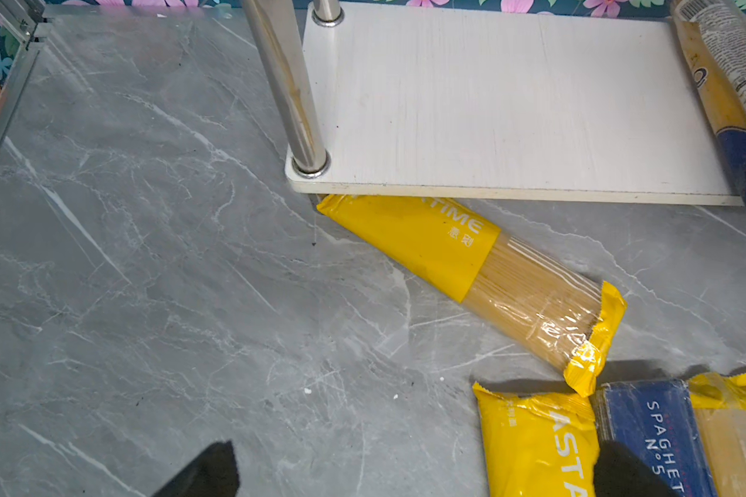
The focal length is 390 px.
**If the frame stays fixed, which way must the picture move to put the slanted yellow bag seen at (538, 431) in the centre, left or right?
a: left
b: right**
a

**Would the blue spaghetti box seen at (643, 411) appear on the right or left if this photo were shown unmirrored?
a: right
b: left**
a

